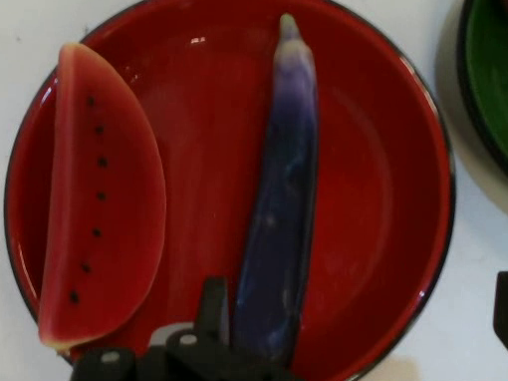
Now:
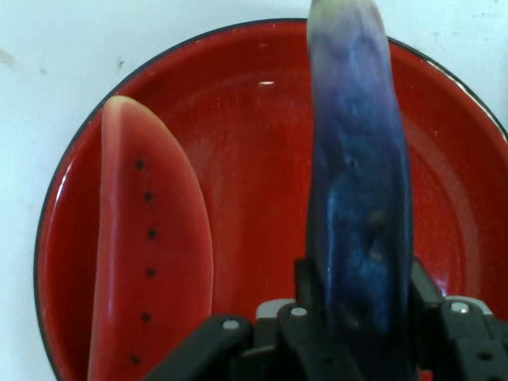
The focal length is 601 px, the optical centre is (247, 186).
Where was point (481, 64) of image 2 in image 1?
[405, 19]
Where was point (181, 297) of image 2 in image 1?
[132, 221]
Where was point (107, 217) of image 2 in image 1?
[60, 144]
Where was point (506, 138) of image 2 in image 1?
[416, 75]
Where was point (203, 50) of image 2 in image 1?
[153, 10]
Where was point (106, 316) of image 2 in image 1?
[59, 226]
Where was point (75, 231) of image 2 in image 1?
[42, 172]
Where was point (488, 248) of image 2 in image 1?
[406, 176]
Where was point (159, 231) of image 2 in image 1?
[110, 161]
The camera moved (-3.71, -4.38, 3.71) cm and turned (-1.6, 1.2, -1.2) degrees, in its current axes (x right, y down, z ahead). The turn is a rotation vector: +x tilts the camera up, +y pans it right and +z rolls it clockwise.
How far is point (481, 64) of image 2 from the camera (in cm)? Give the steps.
Match in image 1: (405, 19)
Lens distortion: small
With the camera's turn undone = (405, 19) rotated by (1.6, -1.2, 1.2) degrees = (396, 5)
Shift in x = 396 − 481 = -85 px
Pixels from centre = 396 − 247 = 149 px
Depth = (focal length × move right − pixels from centre × move ahead) ÷ shift = (601 × (-3.71) − 149 × 3.71) ÷ (-85) = (-2229.71 − 552.79) ÷ (-85) = -2782.5 ÷ (-85) = 32.7 cm
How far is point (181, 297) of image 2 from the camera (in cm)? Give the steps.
Match in image 1: (132, 221)
Lens distortion: small
With the camera's turn undone = (132, 221) rotated by (1.6, -1.2, 1.2) degrees = (119, 202)
Shift in y = 202 − 297 = -95 px
Pixels from centre = 202 − 186 = 16 px
Depth = (focal length × move down − pixels from centre × move ahead) ÷ shift = (601 × (-4.38) − 16 × 3.71) ÷ (-95) = (-2632.38 − 59.36) ÷ (-95) = -2691.74 ÷ (-95) = 28.3 cm
